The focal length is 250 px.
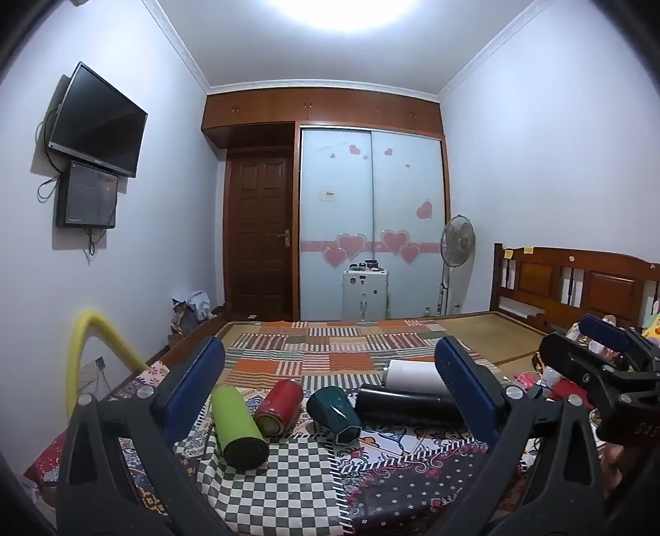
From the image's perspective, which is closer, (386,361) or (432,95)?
(386,361)

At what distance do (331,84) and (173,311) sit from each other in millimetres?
2603

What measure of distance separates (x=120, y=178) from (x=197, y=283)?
1457 mm

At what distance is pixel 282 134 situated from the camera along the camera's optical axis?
243.7cm

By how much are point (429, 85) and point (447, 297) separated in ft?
7.304

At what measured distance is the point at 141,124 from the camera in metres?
1.033

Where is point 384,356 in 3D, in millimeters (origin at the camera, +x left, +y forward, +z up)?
(-235, 1046, -402)

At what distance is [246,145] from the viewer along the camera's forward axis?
2.683 meters

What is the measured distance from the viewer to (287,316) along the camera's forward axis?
9.120ft

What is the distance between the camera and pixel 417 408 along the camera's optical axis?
1.106 feet

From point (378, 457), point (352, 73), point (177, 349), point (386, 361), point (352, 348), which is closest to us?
point (378, 457)

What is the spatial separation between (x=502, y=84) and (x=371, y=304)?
2089 millimetres

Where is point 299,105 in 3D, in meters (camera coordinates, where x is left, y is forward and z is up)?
(0.313, 2.153, 1.590)

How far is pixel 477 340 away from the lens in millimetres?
1134

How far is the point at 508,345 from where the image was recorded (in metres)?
1.010

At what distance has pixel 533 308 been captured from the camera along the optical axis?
3.956 ft

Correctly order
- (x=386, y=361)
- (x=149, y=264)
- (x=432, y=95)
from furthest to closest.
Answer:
1. (x=432, y=95)
2. (x=149, y=264)
3. (x=386, y=361)

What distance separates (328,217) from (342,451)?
2.148 metres

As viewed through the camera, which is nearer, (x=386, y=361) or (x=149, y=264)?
(x=386, y=361)

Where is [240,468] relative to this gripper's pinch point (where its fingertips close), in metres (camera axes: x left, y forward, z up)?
(0.123, 0.115, -0.242)

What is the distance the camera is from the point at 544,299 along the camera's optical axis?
43.24 inches

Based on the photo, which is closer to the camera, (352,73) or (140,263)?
(140,263)

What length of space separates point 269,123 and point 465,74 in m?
1.972

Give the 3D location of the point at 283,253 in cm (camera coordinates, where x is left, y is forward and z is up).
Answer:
(54.6, 288.6, 13.1)

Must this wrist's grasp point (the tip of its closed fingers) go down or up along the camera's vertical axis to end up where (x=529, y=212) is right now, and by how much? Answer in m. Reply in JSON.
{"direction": "up", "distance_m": 0.380}

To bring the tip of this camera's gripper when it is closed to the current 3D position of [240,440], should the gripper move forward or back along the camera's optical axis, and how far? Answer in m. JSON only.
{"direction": "forward", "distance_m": 0.120}

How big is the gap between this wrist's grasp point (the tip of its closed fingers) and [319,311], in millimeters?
2287
